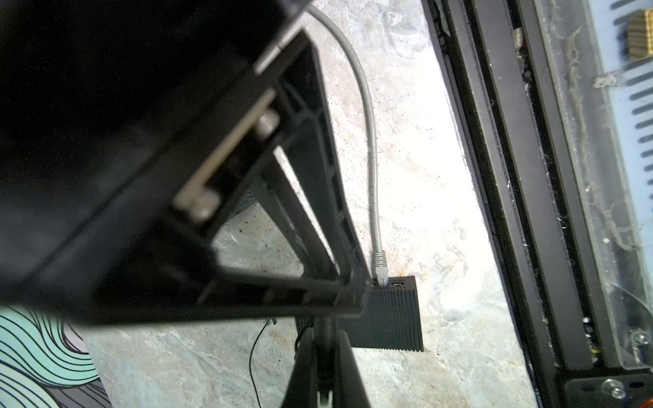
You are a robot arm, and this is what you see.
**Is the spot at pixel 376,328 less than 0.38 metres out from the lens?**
yes

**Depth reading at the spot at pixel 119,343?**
0.420 metres or so.

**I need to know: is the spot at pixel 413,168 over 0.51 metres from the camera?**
no

